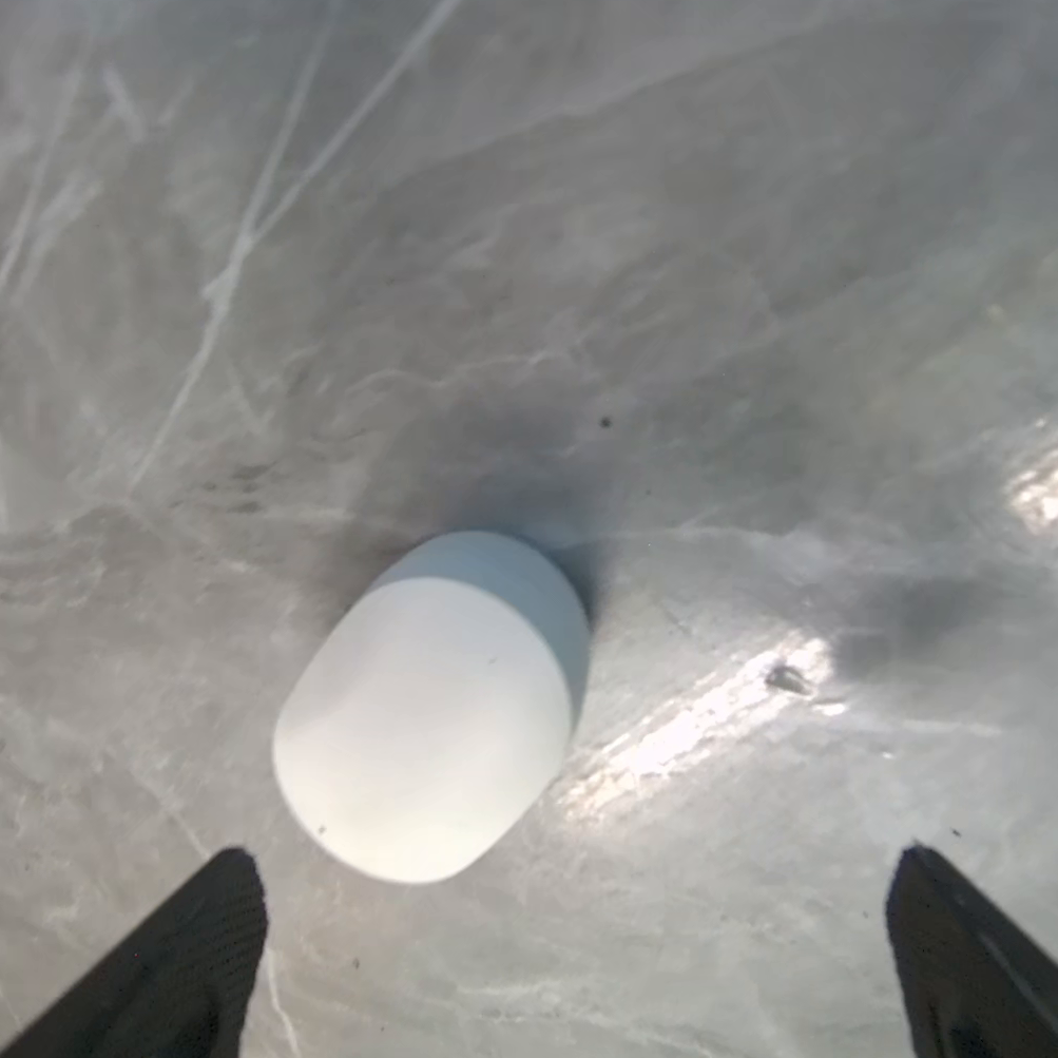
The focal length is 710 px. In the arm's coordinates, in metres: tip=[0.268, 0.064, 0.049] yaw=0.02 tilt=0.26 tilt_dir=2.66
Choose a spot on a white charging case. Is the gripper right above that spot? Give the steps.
White charging case: at (435, 706)
Spot straight below the gripper: (615, 696)
Offset right in the image ~ -0.024 m
Offset up in the image ~ 0.013 m
Image right, in the arm's axes = (cos(yaw), sin(yaw)) = (cos(0.02), sin(0.02)) = (1.000, 0.020)
Image up, in the arm's axes = (-sin(yaw), cos(yaw)) = (-0.020, 1.000)
Move = offset right * image right + offset up * image up = -0.024 * (1.000, 0.020) + 0.013 * (-0.020, 1.000) = (-0.024, 0.013) m
New position = tip + move = (0.268, 0.064) + (-0.024, 0.013) = (0.244, 0.077) m
Length of the move = sqrt((-0.024)**2 + 0.013**2) = 0.027 m
Lined up (within 0.02 m)? 0.027 >= 0.02, so no
